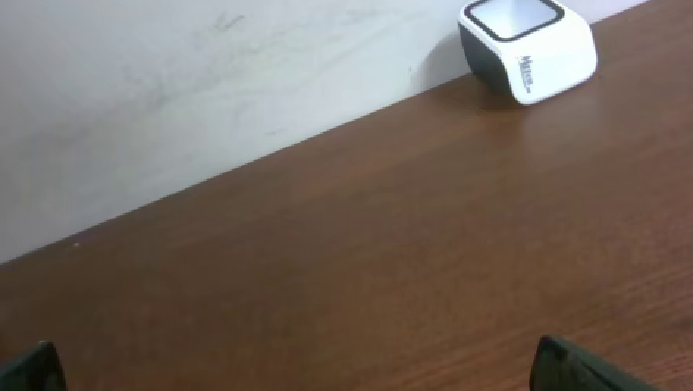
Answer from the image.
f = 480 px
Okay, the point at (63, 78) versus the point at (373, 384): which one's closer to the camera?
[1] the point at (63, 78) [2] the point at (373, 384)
2
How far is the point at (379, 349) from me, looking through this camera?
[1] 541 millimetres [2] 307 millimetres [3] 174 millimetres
2
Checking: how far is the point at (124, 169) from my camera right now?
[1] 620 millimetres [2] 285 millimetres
1
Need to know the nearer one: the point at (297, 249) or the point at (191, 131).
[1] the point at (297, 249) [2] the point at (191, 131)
1
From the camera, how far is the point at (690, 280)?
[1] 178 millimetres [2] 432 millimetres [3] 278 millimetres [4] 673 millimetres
3
